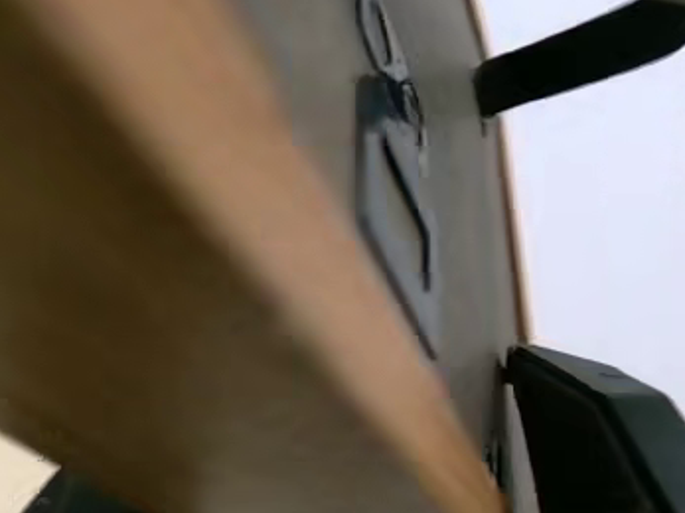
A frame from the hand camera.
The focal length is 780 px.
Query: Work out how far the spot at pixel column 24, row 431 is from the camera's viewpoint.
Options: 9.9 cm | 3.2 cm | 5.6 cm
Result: 5.6 cm
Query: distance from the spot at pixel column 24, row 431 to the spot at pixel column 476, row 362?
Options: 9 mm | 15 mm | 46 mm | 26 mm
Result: 46 mm
